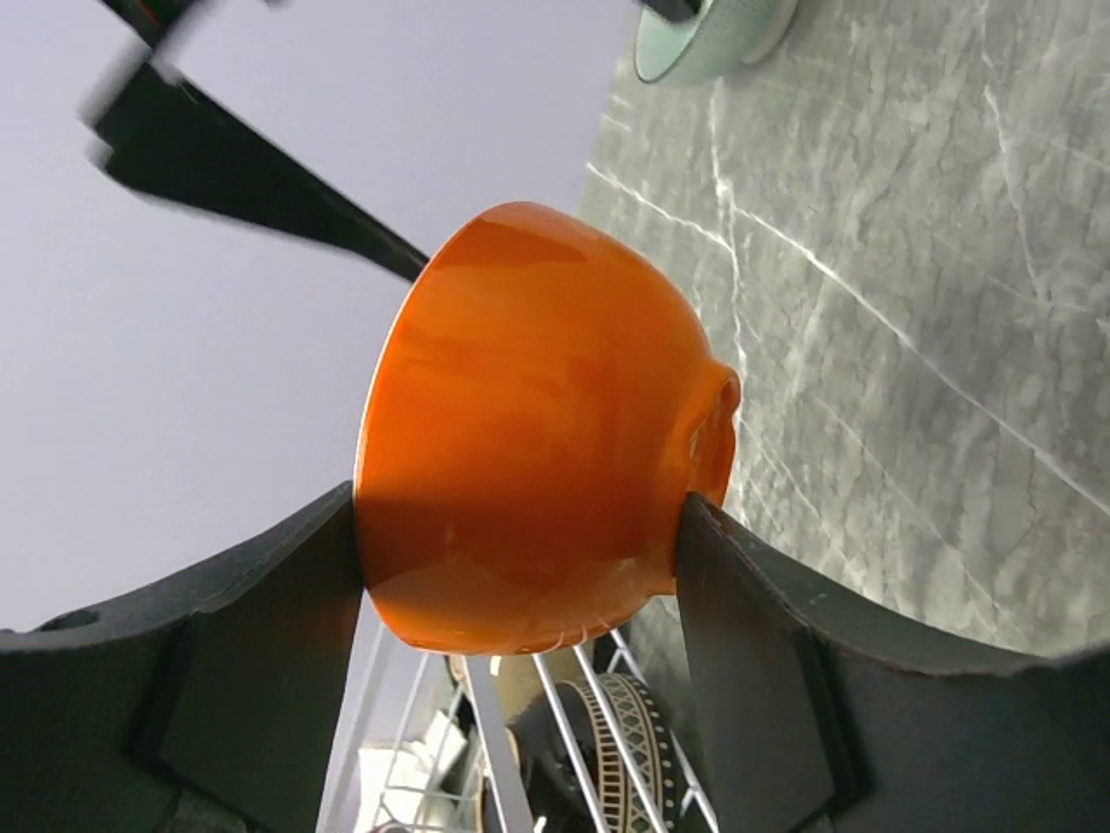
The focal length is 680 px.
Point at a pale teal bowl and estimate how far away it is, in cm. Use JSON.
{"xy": [711, 32], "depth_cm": 34.4}
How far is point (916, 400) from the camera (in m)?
0.243
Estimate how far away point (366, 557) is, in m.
0.132
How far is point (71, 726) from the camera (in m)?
0.055
